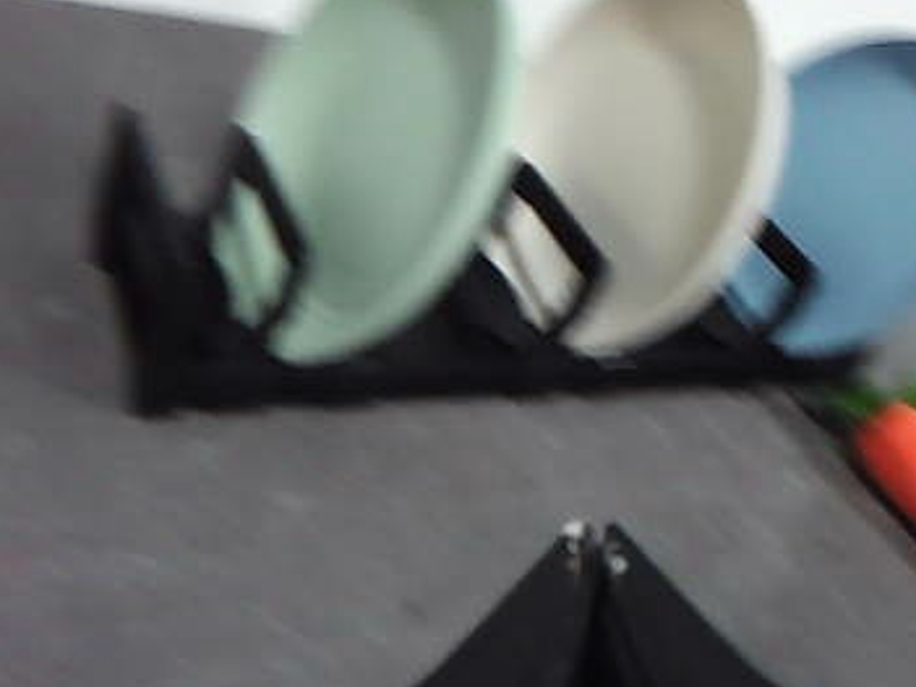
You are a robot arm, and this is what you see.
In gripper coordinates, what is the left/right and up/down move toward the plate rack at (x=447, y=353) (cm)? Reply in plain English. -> The in-plane displacement from the gripper axis to the plate rack at (x=447, y=353) amounts to 7 cm left and 14 cm down.
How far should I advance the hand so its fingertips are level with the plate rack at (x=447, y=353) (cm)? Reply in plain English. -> For the fingertips to be even with the plate rack at (x=447, y=353), the arm must advance 40 cm.
